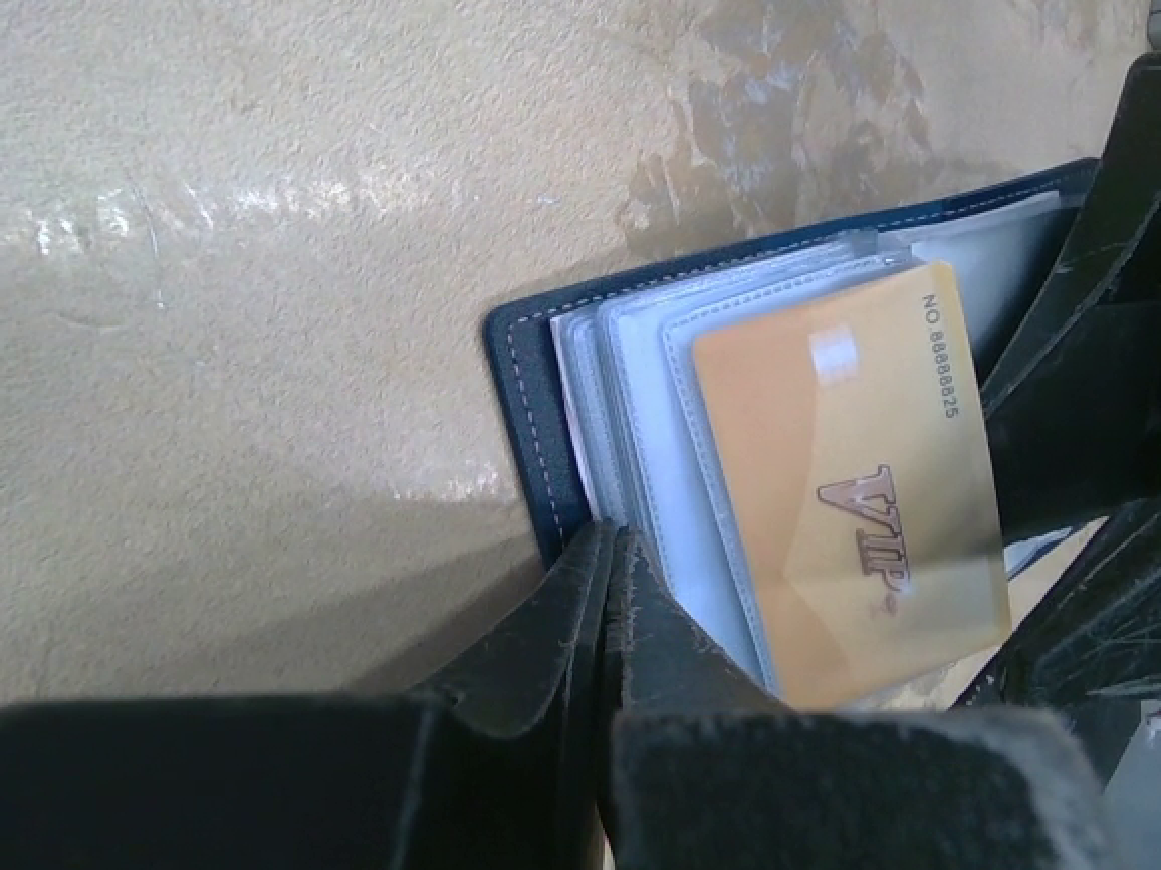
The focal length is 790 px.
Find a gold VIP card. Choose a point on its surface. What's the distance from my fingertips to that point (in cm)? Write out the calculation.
Where the fingertips would meet: pixel (612, 546), depth ≈ 14.8 cm
Gold VIP card: pixel (840, 398), depth ≈ 14.7 cm
Ahead = object depth − fingertip depth = 14.7 − 14.8 = -0.1 cm
Right of the fingertips ≈ 4.3 cm
Down from the fingertips ≈ -2.8 cm
Total distance = √(ahead² + right² + down²) = √((-0.1)² + 4.3² + (-2.8)²) = 5.1 cm
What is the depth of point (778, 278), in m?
0.149
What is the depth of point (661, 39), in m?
0.157
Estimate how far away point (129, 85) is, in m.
0.097
